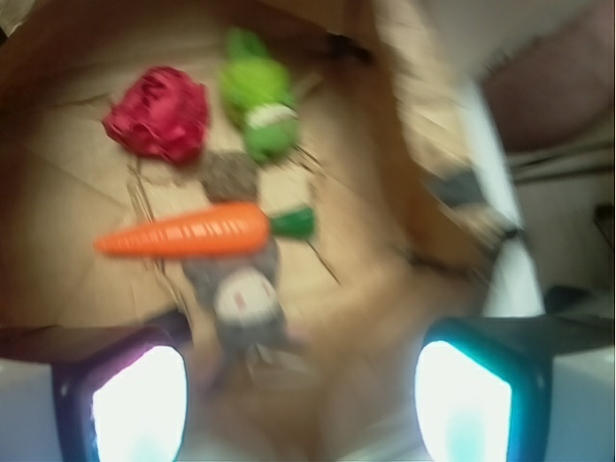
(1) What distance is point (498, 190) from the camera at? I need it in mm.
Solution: around 259 mm
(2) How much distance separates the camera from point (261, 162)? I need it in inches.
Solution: around 8.4 in
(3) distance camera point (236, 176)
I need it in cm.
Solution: around 18.7 cm
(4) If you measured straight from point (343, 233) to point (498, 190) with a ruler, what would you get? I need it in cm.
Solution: around 14.7 cm
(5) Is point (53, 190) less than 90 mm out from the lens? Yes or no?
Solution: no
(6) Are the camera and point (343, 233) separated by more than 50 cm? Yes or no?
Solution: no
